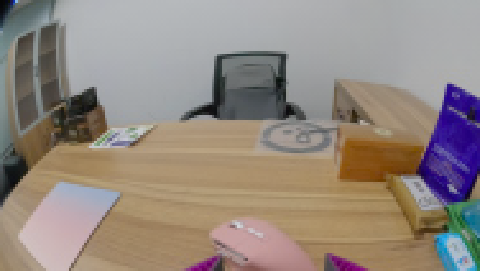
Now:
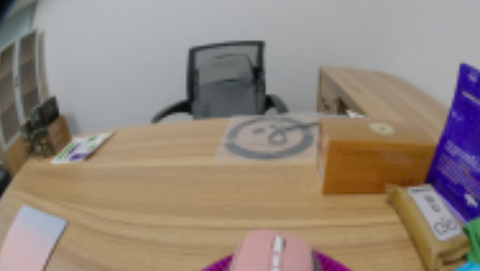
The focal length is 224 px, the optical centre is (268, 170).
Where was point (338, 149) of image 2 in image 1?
[351, 145]
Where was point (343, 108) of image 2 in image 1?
[355, 118]
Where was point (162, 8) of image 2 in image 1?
[188, 14]
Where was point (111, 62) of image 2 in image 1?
[135, 61]
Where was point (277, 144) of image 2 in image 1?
[302, 143]
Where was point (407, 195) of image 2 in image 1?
[400, 180]
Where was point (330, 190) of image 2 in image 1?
[344, 176]
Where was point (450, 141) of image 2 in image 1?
[437, 144]
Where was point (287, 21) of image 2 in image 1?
[307, 34]
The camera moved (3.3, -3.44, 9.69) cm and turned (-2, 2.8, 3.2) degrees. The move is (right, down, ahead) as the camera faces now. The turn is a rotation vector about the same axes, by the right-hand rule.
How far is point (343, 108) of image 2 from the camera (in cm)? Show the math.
Match in image 1: (355, 118)
Lens distortion: too large to triangulate
Depth by eye ≈ 78.7 cm
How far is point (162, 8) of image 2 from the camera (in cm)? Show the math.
Match in image 1: (188, 14)
Lens distortion: too large to triangulate
Depth by eye ≈ 117.2 cm
